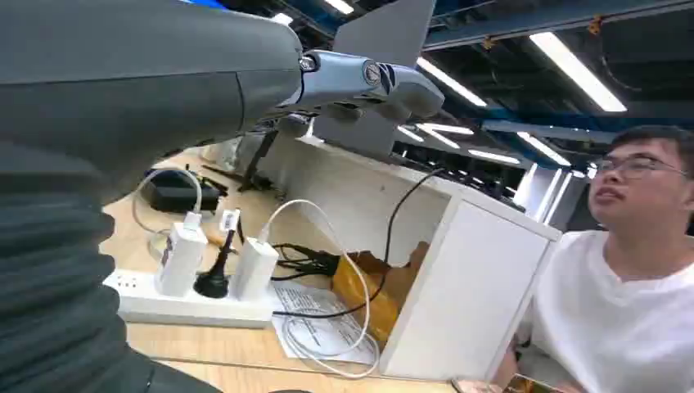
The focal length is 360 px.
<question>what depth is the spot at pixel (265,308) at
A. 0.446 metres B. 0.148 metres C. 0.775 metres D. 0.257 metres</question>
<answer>A</answer>
